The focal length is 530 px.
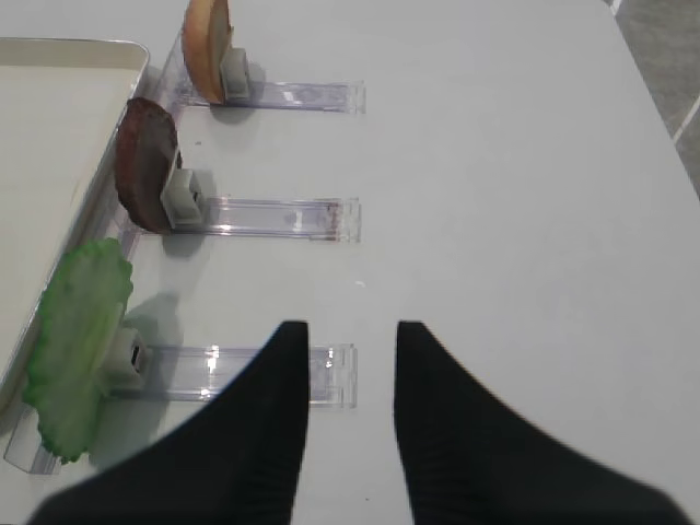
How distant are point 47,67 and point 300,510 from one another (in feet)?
1.54

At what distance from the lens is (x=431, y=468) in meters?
0.08

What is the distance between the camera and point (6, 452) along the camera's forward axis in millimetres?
299

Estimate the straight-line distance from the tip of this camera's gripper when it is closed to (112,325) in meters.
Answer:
0.22

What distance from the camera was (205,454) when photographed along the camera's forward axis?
0.221ft

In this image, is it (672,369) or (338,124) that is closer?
(672,369)

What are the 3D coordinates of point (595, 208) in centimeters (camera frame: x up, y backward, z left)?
(2.9, -42.1, -19.0)

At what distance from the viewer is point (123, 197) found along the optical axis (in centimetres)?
33.0

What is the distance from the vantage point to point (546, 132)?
47.4cm

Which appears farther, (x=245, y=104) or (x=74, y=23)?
(x=74, y=23)

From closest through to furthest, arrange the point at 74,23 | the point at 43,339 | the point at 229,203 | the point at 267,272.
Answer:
the point at 43,339 < the point at 267,272 < the point at 229,203 < the point at 74,23

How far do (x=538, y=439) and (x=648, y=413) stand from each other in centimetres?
30.4

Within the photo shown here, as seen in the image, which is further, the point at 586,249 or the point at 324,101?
the point at 324,101

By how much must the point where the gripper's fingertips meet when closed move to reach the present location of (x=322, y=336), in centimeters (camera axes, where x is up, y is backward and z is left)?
(-3.4, -22.7, 2.0)

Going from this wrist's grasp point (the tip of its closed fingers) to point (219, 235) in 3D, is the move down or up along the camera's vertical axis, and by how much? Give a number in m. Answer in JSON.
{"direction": "up", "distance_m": 0.033}

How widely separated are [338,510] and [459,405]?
0.24 m

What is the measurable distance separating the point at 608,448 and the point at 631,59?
0.41m

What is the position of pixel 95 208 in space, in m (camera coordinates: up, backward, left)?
(0.028, -0.408, 0.195)

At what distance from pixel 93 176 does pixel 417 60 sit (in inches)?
12.64

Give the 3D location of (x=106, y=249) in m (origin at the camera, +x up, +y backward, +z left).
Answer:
(-0.002, -0.297, 0.136)

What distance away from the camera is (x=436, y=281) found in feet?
1.24

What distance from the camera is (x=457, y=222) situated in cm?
41.1

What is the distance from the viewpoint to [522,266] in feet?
1.27

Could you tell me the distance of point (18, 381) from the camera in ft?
1.05

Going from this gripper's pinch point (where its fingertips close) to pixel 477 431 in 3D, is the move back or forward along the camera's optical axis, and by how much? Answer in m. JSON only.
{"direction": "back", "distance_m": 0.048}

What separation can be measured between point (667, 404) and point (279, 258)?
0.27 metres

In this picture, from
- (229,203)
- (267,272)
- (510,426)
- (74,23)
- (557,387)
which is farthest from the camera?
(74,23)
